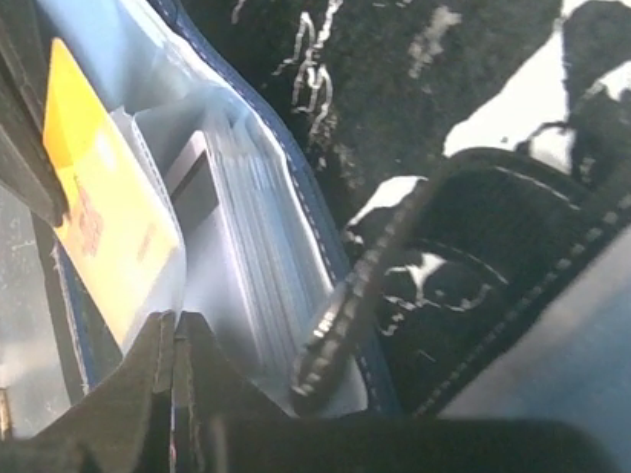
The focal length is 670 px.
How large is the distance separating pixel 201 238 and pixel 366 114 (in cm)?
4.2

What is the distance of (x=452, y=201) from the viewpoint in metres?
0.116

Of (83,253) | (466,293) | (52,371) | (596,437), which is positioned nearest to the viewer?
(596,437)

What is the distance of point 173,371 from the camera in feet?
0.340

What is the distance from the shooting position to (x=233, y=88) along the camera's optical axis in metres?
0.141

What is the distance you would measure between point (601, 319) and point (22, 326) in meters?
0.485

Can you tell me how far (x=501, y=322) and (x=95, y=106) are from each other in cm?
9.1

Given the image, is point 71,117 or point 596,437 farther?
point 71,117

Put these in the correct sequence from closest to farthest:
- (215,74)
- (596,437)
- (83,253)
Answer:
(596,437), (215,74), (83,253)

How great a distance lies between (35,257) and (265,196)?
1.057ft

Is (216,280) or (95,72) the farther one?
(95,72)

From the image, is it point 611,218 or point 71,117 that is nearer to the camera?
point 611,218

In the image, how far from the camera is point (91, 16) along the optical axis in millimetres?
153

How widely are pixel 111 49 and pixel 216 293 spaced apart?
0.214 feet

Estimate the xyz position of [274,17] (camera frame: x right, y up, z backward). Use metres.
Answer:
(-0.010, 0.050, -0.153)

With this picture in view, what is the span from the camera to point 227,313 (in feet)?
0.435

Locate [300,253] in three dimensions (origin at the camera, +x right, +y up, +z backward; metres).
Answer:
(-0.003, -0.003, -0.133)

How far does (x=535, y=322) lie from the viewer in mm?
101

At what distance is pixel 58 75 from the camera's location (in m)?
0.147

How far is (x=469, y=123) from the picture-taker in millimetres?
112

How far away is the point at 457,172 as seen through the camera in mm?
115

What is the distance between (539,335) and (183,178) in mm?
80

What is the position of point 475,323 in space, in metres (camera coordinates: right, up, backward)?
(0.025, -0.014, -0.116)
